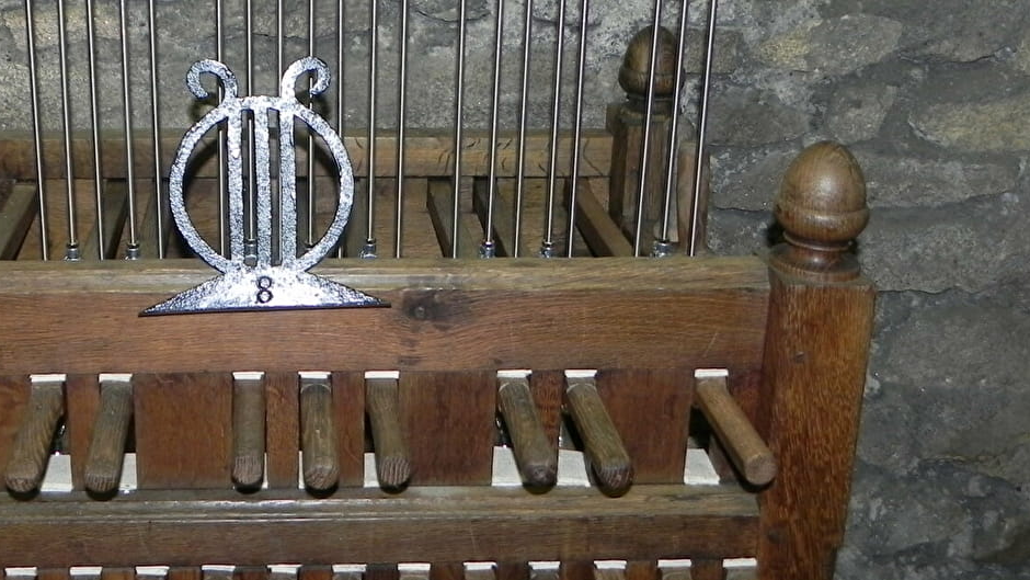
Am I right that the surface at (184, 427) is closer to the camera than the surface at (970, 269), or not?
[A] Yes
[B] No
[A]

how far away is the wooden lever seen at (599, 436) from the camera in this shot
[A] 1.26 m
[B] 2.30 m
[A]

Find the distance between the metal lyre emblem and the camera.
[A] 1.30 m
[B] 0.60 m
[A]

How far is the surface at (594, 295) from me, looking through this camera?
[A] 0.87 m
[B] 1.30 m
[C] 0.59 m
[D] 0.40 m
[B]

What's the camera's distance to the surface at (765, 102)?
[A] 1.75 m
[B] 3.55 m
[A]

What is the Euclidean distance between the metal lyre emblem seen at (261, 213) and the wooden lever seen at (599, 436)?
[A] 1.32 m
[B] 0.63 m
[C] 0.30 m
[C]

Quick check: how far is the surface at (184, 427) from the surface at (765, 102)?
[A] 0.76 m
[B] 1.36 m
[A]

